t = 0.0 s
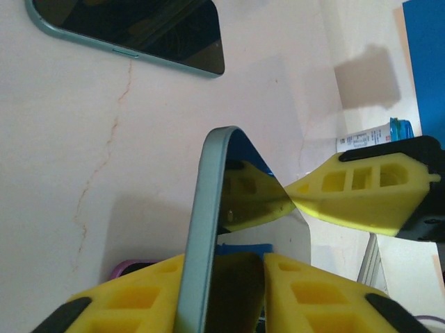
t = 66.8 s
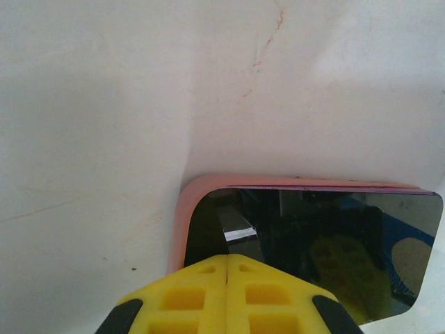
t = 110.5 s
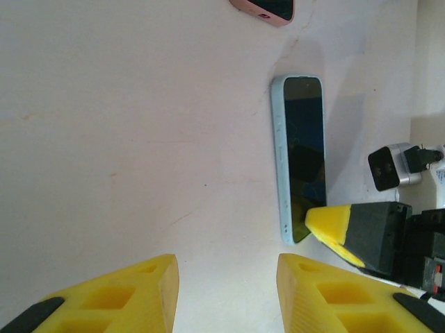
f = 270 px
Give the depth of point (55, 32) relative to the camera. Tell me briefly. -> Roughly 11.2 centimetres.
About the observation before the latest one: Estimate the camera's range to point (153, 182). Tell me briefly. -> 8.8 centimetres, roughly.
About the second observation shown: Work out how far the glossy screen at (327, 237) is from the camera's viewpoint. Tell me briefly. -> I'd say 11.5 centimetres.
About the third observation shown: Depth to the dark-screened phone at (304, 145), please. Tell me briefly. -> 24.5 centimetres or so.
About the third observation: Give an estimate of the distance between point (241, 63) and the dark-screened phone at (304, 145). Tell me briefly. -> It's about 9.6 centimetres.
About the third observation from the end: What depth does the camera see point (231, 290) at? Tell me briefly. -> 7.5 centimetres from the camera.
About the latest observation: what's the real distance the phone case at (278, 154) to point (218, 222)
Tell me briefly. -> About 8.2 centimetres.
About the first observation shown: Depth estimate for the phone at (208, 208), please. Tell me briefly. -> I'd say 6.7 centimetres.
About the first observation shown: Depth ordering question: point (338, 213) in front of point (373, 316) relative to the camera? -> no
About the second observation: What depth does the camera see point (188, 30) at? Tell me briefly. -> Looks like 8.5 centimetres.
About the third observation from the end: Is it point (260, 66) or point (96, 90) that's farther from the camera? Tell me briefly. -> Point (260, 66), I'd say.
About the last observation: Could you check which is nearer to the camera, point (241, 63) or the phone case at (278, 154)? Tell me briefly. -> Pretty sure it's point (241, 63).
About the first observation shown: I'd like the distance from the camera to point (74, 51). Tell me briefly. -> Roughly 15.2 centimetres.
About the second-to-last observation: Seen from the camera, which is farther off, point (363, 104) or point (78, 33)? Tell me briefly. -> Probably point (363, 104).
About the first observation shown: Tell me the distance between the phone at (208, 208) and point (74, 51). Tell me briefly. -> Around 13.8 centimetres.
